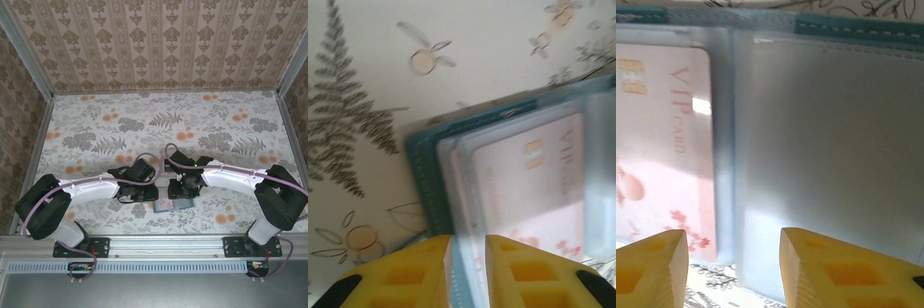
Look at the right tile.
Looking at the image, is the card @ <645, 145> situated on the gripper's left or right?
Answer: left
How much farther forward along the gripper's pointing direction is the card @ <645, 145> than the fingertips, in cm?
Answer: 3.5
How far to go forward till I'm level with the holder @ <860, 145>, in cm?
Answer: 1.2
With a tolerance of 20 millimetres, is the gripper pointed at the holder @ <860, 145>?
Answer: no
